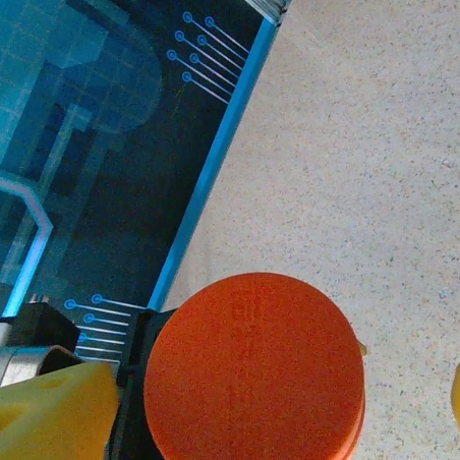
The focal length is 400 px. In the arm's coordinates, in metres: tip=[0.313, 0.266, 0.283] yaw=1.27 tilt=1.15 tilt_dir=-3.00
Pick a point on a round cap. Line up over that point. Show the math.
Round cap: pixel (255, 374)
Where the gripper would land: (283, 382)
Error right in the image ≈ 0.002 m
Error up in the image ≈ 0.001 m
Image right, in the arm's axes = (cos(yaw), sin(yaw)) = (cos(1.27), sin(1.27)) = (0.296, 0.955)
Image up, in the arm's axes = (-sin(yaw), cos(yaw)) = (-0.955, 0.296)
Move = error right · image right + error up · image up = 0.002 · (0.296, 0.955) + 0.001 · (-0.955, 0.296) = (0.000, 0.002) m
New position = tip + move = (0.313, 0.266) + (0.000, 0.002) = (0.313, 0.268) m
Distance to move = √(0.000² + 0.002²) = 0.002 m
Lined up to begin with (within 0.02 m)? 0.002 < 0.02, so yes
